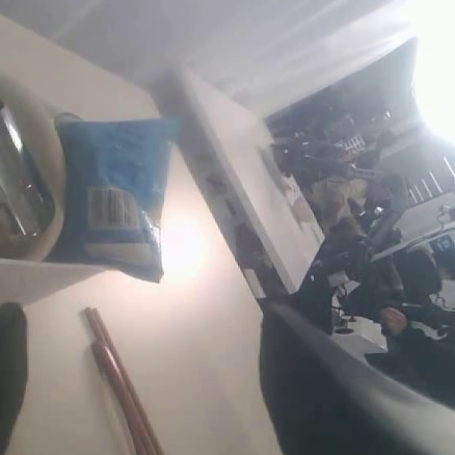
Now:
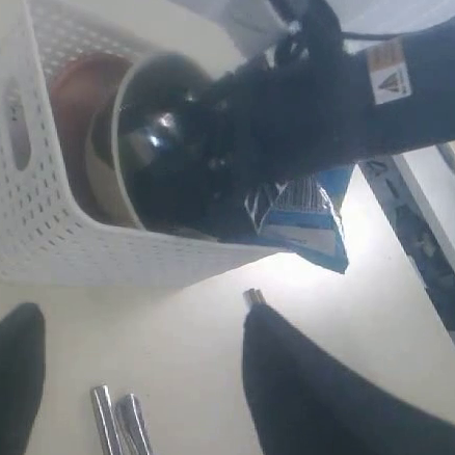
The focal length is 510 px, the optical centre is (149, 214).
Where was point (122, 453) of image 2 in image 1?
out of view
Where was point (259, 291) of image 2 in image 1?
[95, 309]
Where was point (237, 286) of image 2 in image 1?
[73, 305]
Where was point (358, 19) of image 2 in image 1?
[199, 52]
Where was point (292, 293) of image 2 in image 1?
[129, 308]
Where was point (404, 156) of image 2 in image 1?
[239, 178]
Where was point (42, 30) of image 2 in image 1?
out of view
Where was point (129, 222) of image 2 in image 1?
out of view
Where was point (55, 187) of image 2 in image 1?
out of view
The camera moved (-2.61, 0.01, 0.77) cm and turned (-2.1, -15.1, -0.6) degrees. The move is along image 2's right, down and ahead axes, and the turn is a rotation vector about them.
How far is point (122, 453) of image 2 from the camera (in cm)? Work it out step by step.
Match in image 1: out of view, so can't triangulate
Depth by eye ≈ 28.4 cm
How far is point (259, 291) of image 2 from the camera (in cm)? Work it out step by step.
Match in image 1: (95, 309)
Lens distortion: small
Without the rotation = (95, 309) rotated by (2.1, 15.1, 0.6) degrees = (229, 290)
Shift in x = 229 - 259 = -30 px
Pixels from centre = 229 - 149 = 80 px
Depth = (focal length · move right - pixels from centre · move ahead) / shift = (510 · (-2.61) - 80 · 0.77) / (-30) = (-1331.1 - 61.6) / (-30) = -1392.7 / (-30) = 46.4 cm
